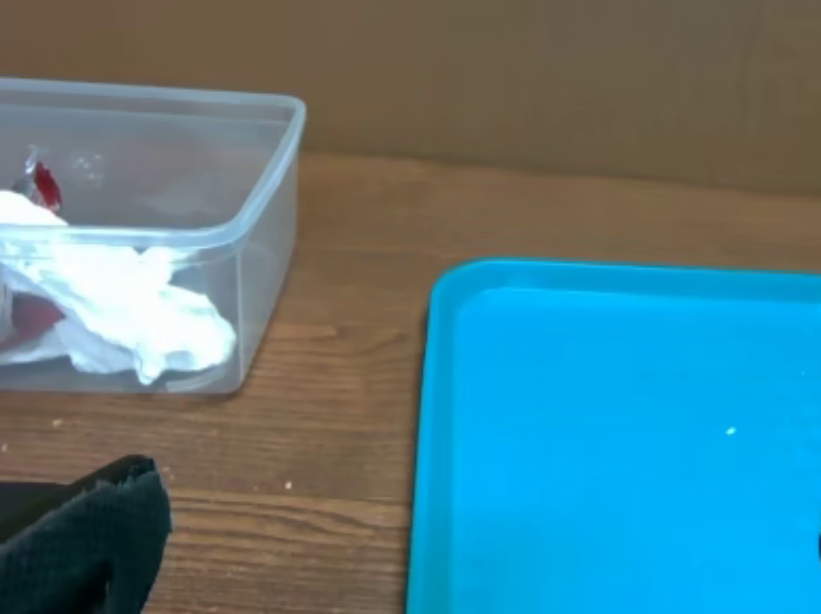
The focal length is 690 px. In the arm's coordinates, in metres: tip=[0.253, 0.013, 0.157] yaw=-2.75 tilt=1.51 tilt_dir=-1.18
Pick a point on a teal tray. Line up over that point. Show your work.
Teal tray: pixel (654, 400)
Spot straight below the gripper: below the image
Error right in the image ~ 0.099 m
Error up in the image ~ 0.211 m
Image right, in the arm's axes = (cos(yaw), sin(yaw)) = (cos(-2.75), sin(-2.75)) = (-0.924, -0.382)
Image up, in the arm's axes = (-sin(yaw), cos(yaw)) = (0.382, -0.924)
Move = error right * image right + error up * image up = 0.099 * (-0.924, -0.382) + 0.211 * (0.382, -0.924) = (-0.011, -0.233) m
New position = tip + move = (0.253, 0.013) + (-0.011, -0.233) = (0.242, -0.220) m
Length of the move = sqrt((-0.011)**2 + (-0.233)**2) = 0.233 m
Already lined up (within 0.02 m)? 0.233 >= 0.02, so no
